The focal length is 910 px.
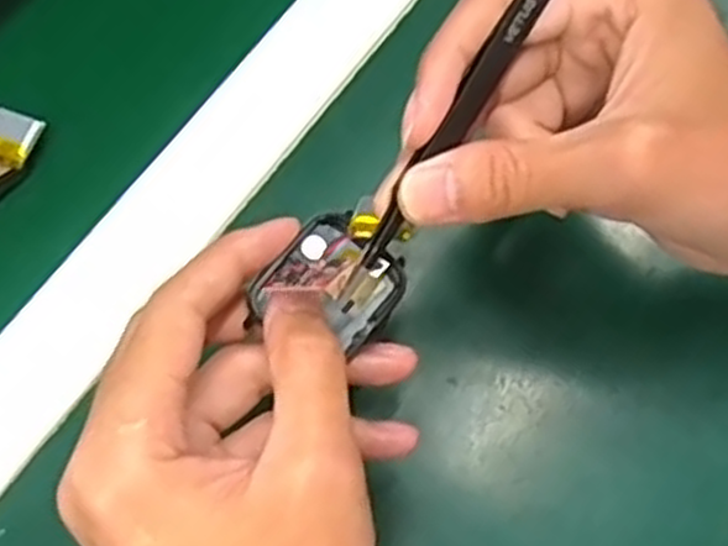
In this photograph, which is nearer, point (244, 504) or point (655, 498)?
point (244, 504)

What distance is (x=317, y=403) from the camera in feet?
0.80

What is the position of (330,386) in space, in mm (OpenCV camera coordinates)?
(-9, 31, 248)

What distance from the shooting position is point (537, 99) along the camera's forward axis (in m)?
0.28

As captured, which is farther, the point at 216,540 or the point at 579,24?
the point at 579,24

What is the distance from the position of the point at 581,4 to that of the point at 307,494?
153 millimetres

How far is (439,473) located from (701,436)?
98 millimetres

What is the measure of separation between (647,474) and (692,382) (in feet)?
0.13

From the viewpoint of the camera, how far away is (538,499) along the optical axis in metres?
0.33

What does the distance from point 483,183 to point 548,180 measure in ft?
0.06

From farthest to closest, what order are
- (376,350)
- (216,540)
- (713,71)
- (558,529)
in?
(558,529)
(376,350)
(713,71)
(216,540)

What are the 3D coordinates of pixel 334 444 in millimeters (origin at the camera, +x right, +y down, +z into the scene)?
(-7, 45, 239)

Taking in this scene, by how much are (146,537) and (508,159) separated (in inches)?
5.32

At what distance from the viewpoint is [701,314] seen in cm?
34.2

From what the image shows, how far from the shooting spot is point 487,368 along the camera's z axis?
1.120ft

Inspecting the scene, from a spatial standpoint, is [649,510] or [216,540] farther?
[649,510]

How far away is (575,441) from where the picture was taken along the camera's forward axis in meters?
0.33

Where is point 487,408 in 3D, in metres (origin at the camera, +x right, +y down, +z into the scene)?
(0.046, 0.050, 0.334)

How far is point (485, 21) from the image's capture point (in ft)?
0.82

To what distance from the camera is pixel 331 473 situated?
23.5 cm

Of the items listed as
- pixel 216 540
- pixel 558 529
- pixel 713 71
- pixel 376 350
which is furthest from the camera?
pixel 558 529

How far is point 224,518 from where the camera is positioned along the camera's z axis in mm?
229
